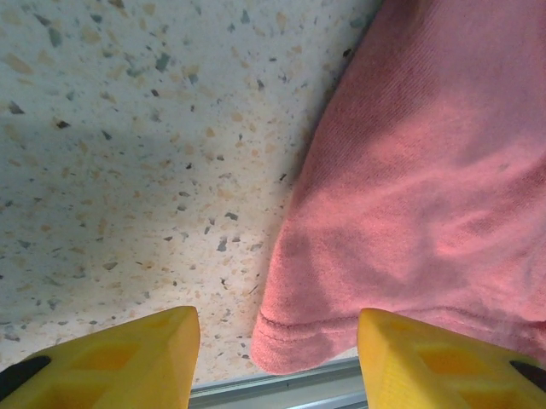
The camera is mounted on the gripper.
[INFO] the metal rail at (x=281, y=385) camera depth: 15.7 cm.
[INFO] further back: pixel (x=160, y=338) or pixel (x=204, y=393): Pixel (x=204, y=393).
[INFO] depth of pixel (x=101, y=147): 7.7 cm.
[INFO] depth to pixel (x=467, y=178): 10.7 cm.
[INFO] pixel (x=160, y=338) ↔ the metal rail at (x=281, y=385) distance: 10.7 cm.
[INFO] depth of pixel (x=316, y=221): 9.9 cm.
